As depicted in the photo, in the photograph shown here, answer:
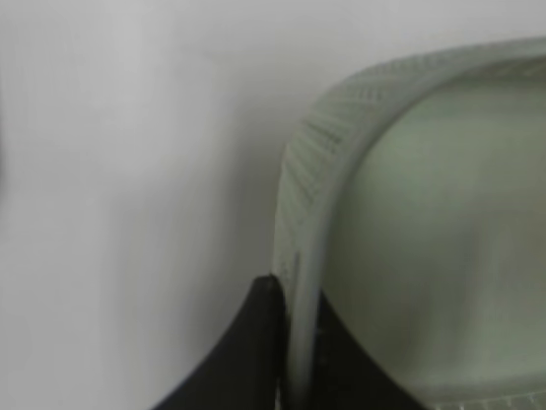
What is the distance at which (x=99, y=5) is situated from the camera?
0.622 feet

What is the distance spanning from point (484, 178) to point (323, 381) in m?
0.142

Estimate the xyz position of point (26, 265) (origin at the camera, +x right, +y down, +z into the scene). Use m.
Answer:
(-0.107, 0.026, 0.214)

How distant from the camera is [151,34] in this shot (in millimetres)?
196

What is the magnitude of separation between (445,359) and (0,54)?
0.217m

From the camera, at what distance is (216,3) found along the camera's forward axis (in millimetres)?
196

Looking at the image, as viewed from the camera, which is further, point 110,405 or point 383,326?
point 110,405

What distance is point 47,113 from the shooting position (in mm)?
198

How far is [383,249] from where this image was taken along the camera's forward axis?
0.619 ft

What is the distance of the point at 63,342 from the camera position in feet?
0.743

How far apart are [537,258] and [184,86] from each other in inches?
6.50

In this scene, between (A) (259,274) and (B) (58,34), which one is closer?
(B) (58,34)

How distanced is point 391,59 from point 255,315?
153mm

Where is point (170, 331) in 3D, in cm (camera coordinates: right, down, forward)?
(-4.9, 6.0, 23.5)

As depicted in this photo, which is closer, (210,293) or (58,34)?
(58,34)

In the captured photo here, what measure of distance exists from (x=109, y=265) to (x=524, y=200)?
0.587ft

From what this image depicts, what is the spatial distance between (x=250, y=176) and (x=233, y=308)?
2.58 inches

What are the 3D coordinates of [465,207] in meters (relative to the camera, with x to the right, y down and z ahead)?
(0.076, 0.001, 0.192)

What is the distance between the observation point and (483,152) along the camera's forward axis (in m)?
0.187

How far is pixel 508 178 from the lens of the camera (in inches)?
7.58

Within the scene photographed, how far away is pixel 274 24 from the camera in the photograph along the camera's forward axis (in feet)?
0.666
